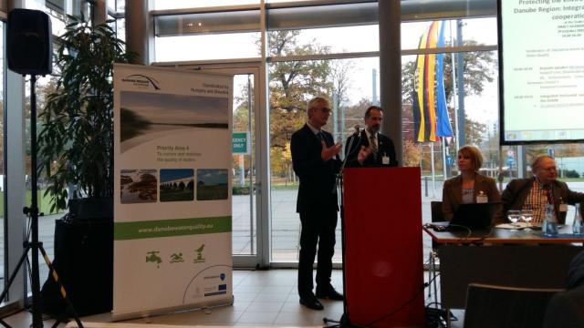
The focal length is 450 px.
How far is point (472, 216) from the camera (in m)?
3.061
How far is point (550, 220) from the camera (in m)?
2.873
